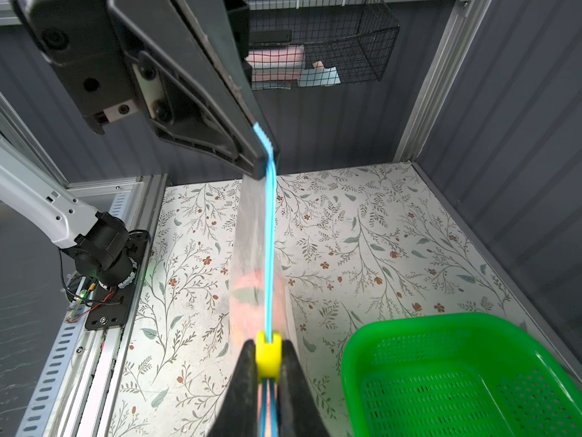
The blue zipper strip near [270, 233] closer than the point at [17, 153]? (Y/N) Y
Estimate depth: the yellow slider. 3.2 in
